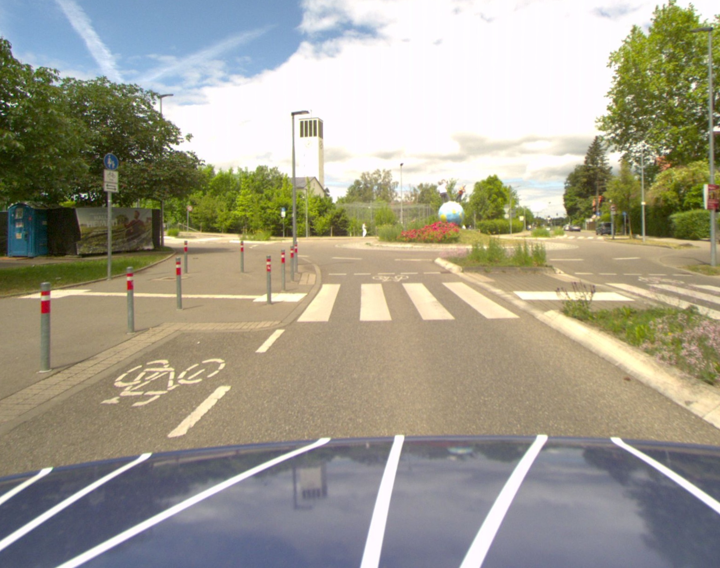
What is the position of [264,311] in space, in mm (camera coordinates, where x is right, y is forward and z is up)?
(-1713, 8256, -469)

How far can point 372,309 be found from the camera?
823 centimetres

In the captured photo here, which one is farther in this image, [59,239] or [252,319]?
[59,239]

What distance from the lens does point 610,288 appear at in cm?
986

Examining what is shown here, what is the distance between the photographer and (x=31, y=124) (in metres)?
10.2

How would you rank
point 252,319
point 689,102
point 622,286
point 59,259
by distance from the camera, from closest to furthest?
point 252,319 < point 622,286 < point 59,259 < point 689,102

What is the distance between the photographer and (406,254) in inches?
815

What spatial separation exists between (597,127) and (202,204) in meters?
45.7

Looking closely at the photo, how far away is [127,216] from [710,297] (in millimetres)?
20866

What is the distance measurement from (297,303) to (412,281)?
3.85 m

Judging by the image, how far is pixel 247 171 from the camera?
57.8 meters

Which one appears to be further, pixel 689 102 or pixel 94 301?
pixel 689 102

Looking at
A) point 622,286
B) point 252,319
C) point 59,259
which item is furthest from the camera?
point 59,259

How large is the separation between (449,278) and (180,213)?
1949 inches

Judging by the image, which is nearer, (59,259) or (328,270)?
(328,270)

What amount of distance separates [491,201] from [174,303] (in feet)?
187

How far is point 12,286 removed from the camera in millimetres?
11484

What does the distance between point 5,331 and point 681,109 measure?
46.9m

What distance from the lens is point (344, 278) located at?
12.8 meters

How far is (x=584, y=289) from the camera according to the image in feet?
32.4

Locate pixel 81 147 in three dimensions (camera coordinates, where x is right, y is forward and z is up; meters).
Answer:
(-7.56, 12.04, 3.82)

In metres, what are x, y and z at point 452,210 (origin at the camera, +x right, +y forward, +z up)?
(6.73, 29.01, 5.24)

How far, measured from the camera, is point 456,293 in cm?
974
